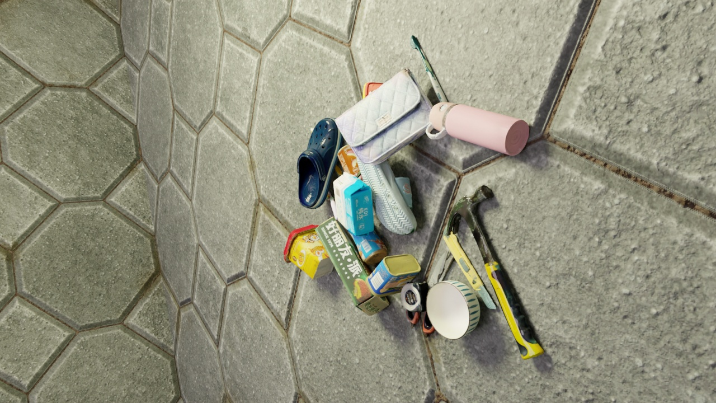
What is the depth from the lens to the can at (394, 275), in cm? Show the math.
Edges: (412, 255), (373, 294)
Physical size across the line of sight ≈ 12.5 cm
Size in the image = sqrt((412 - 373)^2 + (294 - 255)^2) = 55 px
Focal length ≈ 510 px
Depth = focal length * physical size / size in the image = 510 * 12.5 / 55 = 115.9 cm
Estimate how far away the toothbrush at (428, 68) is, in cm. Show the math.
Edges: (412, 35), (444, 101)
Physical size across the line of sight ≈ 15.7 cm
Size in the image = sqrt((444 - 412)^2 + (101 - 35)^2) = 73 px
Depth = focal length * physical size / size in the image = 510 * 15.7 / 73 = 109.7 cm
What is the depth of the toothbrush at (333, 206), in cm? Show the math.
Edges: (329, 193), (337, 219)
Physical size across the line of sight ≈ 7.0 cm
Size in the image = sqrt((337 - 329)^2 + (219 - 193)^2) = 27 px
Depth = focal length * physical size / size in the image = 510 * 7.0 / 27 = 132.2 cm
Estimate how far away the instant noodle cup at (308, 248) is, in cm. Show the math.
Edges: (296, 229), (315, 278)
Physical size across the line of sight ≈ 14.9 cm
Size in the image = sqrt((315 - 296)^2 + (278 - 229)^2) = 53 px
Depth = focal length * physical size / size in the image = 510 * 14.9 / 53 = 143.4 cm
